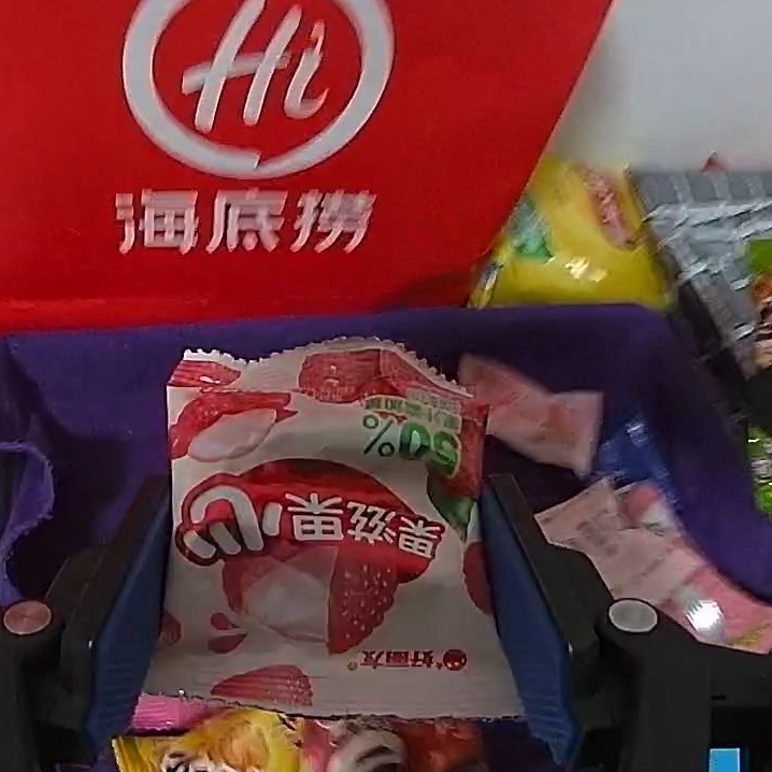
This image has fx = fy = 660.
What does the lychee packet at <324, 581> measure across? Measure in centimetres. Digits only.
5.1

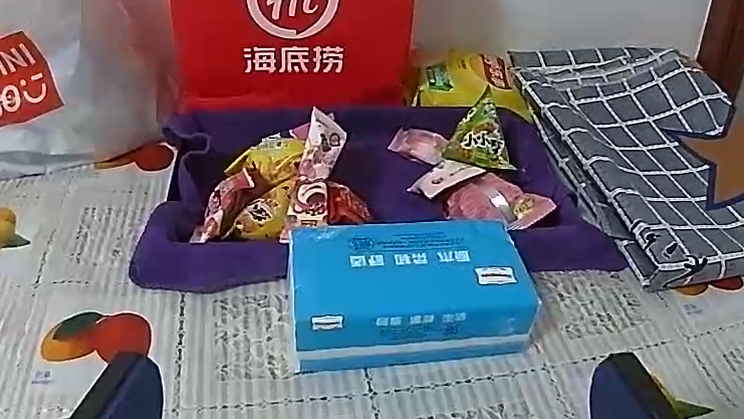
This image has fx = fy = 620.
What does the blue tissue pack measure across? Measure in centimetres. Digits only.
9.2

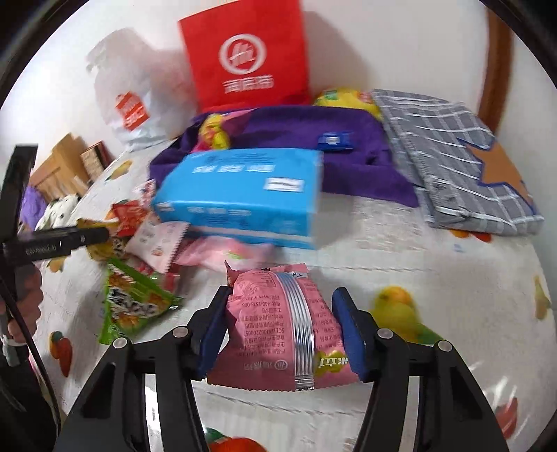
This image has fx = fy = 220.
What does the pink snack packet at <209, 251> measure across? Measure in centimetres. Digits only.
3.2

